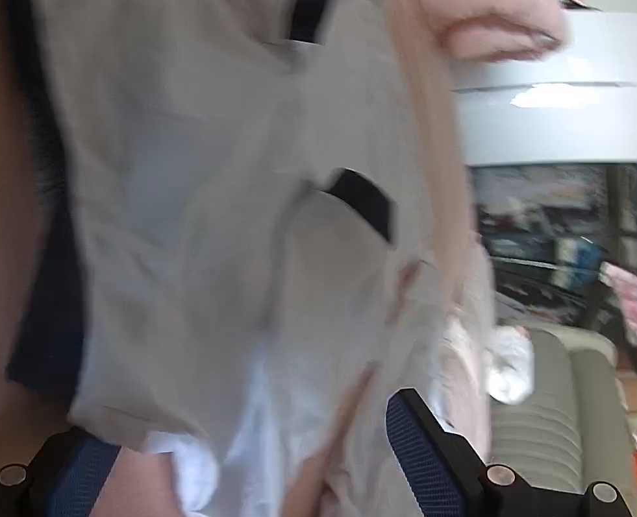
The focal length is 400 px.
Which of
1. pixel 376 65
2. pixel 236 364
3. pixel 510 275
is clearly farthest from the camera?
pixel 510 275

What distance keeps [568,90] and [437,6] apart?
4.075 feet

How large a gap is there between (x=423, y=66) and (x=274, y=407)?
2.135ft

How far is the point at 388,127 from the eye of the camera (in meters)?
0.366

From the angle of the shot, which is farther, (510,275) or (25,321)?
(510,275)

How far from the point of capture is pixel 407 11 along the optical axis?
58.1 centimetres

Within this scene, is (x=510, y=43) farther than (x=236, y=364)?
Yes

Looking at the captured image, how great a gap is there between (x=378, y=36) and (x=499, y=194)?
5.875ft

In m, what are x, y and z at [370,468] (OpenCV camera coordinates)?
(0.039, 0.138, 0.239)

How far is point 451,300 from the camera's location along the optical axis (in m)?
0.729

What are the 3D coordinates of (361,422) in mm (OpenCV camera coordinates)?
(33, 114, 264)

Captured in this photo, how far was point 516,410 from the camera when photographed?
93.3cm

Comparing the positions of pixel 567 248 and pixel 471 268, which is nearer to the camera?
pixel 471 268

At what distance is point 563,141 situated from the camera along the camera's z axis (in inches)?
64.05

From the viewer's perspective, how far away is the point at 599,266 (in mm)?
1757

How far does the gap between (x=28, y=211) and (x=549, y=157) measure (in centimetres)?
209.8

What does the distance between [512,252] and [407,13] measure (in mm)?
1737

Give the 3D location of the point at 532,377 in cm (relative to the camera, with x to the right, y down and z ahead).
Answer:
(65.6, 34.1, 103.6)

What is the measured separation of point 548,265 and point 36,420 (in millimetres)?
2284

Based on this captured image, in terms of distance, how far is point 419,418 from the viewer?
8.3cm

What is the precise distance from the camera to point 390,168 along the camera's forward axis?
0.357 meters

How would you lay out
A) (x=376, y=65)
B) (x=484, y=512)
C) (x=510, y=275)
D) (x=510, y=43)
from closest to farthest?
(x=484, y=512)
(x=376, y=65)
(x=510, y=43)
(x=510, y=275)

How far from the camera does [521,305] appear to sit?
2.065m
